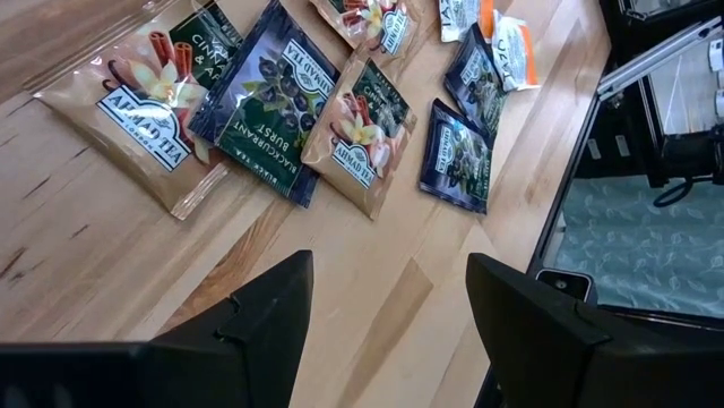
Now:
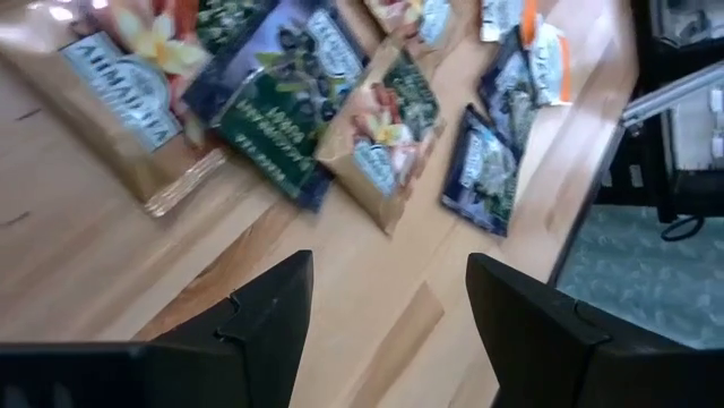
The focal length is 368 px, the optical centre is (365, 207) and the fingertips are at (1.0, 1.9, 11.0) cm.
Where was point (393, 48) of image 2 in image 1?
[359, 61]
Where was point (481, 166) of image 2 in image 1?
[453, 152]
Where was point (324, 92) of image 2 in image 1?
[302, 107]
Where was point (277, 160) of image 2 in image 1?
[270, 167]
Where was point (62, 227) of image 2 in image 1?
[112, 234]
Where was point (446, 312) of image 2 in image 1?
[434, 285]
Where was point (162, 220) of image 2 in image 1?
[184, 223]
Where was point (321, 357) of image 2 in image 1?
[320, 331]
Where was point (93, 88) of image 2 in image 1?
[123, 128]
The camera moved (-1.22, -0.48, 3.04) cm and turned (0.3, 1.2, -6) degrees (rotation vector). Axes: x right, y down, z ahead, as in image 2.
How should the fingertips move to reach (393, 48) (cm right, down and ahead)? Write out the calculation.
Same point in image 1: (359, 61)
Lens distortion: small
Without the rotation = (359, 61) rotated by (-0.3, -1.2, 6) degrees = (366, 63)
Parallax in x = 366 − 393 = -27 px
Pixels from centre = 366 − 365 = 1 px
Depth = (focal length × move right − pixels from centre × move ahead) ÷ parallax = (368 × (-1.22) − 1 × 3.04) ÷ (-27) = (-448.96 − 3.04) ÷ (-27) = -452 ÷ (-27) = 16.7 cm
Right of the camera = (x − centre x) × depth ÷ focal length = (393 − 365) × 16.7 ÷ 368 = 1.3 cm
Down from the camera = (y − centre y) × depth ÷ focal length = (48 − 207) × 16.7 ÷ 368 = -7.2 cm
From the fingertips = (right, down, depth) − fingertips = (1.3, -7.2, 16.7) − (1.0, 1.9, 11.0) = (0.3, -9.1, 5.7) cm
Between the fingers? no
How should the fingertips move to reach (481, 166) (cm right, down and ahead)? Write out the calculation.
Same point in image 1: (453, 152)
Lens distortion: small
Without the rotation = (453, 152) rotated by (-0.3, -1.2, 6) degrees = (450, 163)
Parallax in x = 450 − 481 = -31 px
Pixels from centre = 450 − 365 = 85 px
Depth = (focal length × move right − pixels from centre × move ahead) ÷ parallax = (368 × (-1.22) − 85 × 3.04) ÷ (-31) = (-448.96 − 258.4) ÷ (-31) = -707.36 ÷ (-31) = 22.8 cm
Right of the camera = (x − centre x) × depth ÷ focal length = (481 − 365) × 22.8 ÷ 368 = 7.2 cm
Down from the camera = (y − centre y) × depth ÷ focal length = (166 − 207) × 22.8 ÷ 368 = -2.5 cm
From the fingertips = (right, down, depth) − fingertips = (7.2, -2.5, 22.8) − (1.0, 1.9, 11.0) = (6.2, -4.4, 11.8) cm
Between the fingers? no
